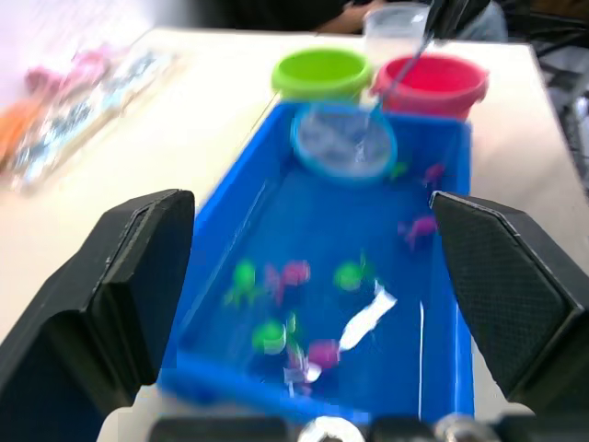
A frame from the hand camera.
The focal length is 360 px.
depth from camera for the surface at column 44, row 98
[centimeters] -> 55.7cm
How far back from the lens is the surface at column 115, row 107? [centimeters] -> 61.3cm
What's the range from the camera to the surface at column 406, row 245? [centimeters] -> 31.8cm
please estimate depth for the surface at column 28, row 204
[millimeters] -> 436mm
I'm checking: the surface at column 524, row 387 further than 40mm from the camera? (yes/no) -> Yes
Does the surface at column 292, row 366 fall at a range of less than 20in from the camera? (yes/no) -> Yes
